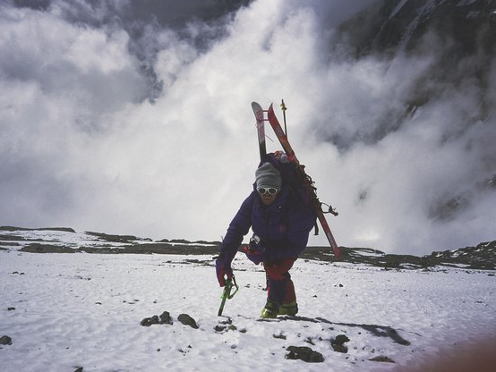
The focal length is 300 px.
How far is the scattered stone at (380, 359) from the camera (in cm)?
415.2
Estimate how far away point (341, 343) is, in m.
4.797
